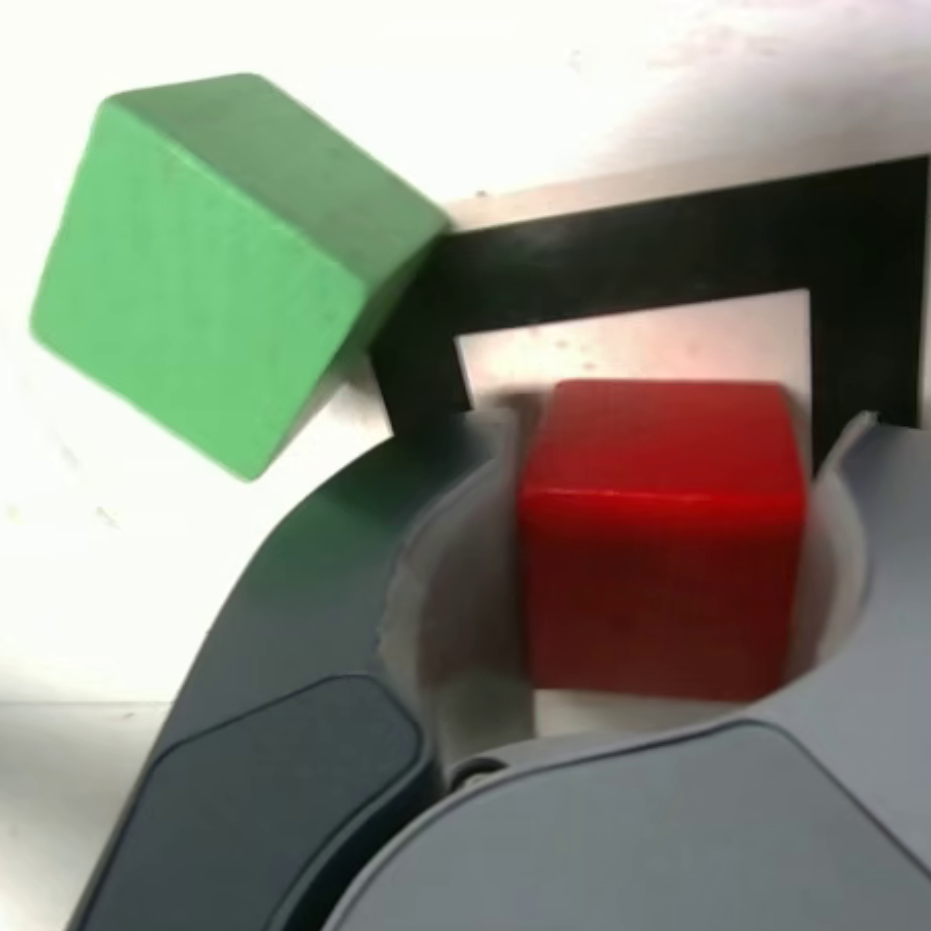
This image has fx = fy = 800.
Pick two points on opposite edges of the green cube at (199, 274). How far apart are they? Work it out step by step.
True span ≈ 5.4 cm
Edge pixels: (120, 393), (309, 112)
Apparent span = sqrt((309 - 120)^2 + (393 - 112)^2) = 339 px
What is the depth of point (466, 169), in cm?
13.2
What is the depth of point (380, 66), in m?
0.126
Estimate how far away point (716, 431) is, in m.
0.124
